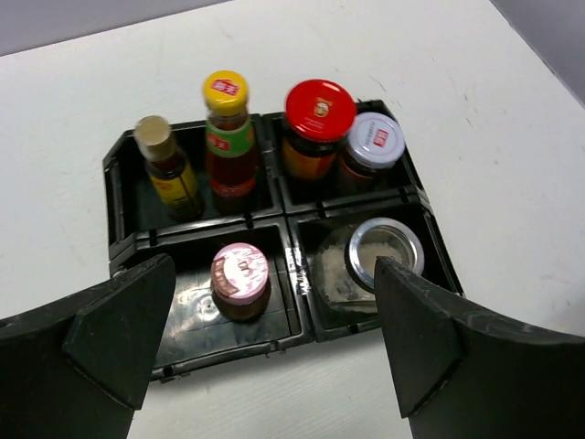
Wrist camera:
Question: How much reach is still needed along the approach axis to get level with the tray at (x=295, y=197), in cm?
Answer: Approx. 17.0 cm.

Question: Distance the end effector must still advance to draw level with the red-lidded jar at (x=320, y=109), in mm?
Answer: 203 mm.

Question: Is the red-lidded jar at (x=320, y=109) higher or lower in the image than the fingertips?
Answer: In the image, the red-lidded jar at (x=320, y=109) appears higher than the fingertips.

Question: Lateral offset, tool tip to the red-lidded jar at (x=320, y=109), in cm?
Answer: Maybe 3.5 cm to the right.

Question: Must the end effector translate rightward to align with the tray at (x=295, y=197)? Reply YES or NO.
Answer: YES

